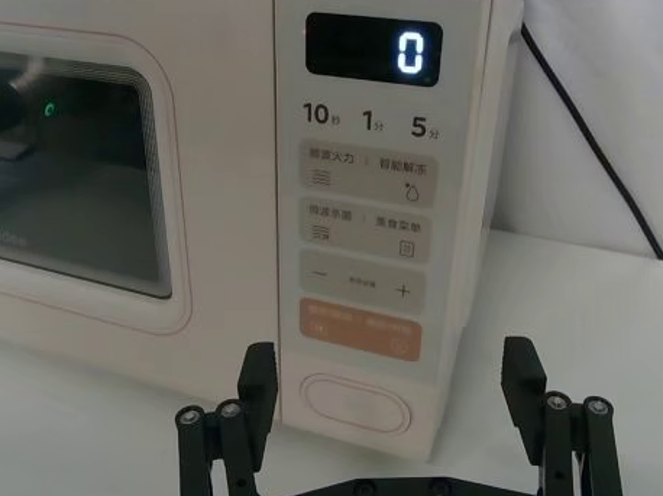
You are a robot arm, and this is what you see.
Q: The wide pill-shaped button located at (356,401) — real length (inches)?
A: 2.2 in, roughly.
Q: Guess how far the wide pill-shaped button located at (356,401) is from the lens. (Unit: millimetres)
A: It's roughly 283 mm from the lens.
